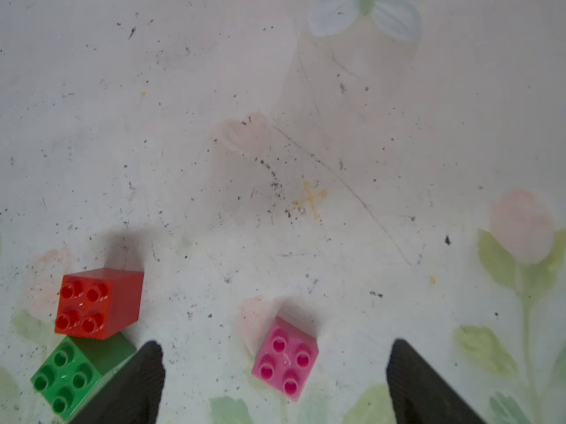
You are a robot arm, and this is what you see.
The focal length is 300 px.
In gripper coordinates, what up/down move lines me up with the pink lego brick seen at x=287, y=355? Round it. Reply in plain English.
For the arm to point straight at the pink lego brick seen at x=287, y=355, its up/down shift in the end effector's frame is 3 in down.
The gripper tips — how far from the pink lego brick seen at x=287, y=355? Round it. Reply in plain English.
From the end effector fingertips to the pink lego brick seen at x=287, y=355 it is 4 in.
